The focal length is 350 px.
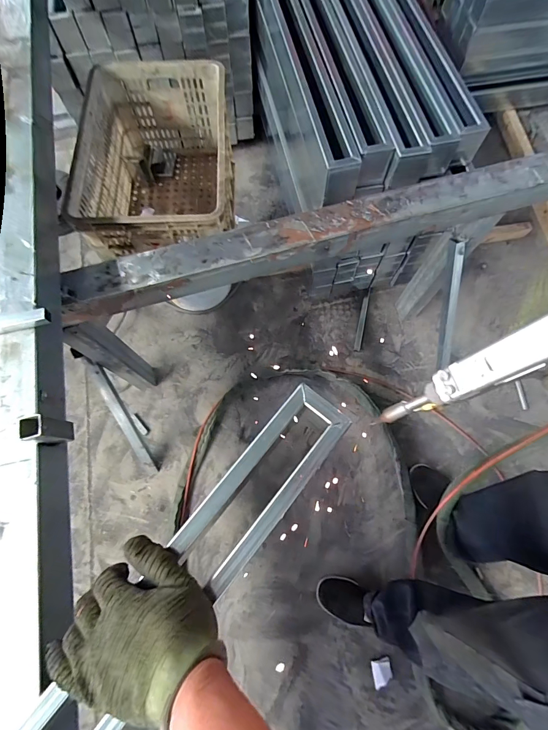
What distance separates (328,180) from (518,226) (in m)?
1.107

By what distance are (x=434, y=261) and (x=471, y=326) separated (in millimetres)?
444

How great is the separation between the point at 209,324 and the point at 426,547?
1079mm

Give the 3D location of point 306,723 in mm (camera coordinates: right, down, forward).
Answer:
(89, 993, 972)

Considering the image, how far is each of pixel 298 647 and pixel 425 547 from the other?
19.32 inches

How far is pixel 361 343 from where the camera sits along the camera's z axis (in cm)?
134.1

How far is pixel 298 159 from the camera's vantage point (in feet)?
4.569

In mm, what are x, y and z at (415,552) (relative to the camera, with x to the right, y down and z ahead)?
(443, 585, 1098)

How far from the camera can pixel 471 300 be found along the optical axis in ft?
4.695

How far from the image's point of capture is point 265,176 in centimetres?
160.0

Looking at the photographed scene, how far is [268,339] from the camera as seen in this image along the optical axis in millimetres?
1353

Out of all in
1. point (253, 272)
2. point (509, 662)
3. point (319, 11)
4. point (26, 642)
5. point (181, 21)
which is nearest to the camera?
point (26, 642)

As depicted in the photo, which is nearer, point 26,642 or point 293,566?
point 26,642

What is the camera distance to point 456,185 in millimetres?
778

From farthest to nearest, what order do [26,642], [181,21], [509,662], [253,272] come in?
[181,21] > [253,272] > [509,662] > [26,642]

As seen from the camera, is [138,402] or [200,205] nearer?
[200,205]

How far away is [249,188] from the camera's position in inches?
60.99

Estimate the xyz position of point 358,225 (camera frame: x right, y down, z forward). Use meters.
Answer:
(0.179, -0.296, 0.746)

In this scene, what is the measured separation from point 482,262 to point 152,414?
1.442 meters

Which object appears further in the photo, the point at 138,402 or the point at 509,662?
the point at 138,402

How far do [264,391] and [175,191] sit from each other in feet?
2.369

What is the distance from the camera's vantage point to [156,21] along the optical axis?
1112 millimetres

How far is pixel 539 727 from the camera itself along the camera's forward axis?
47.2 cm
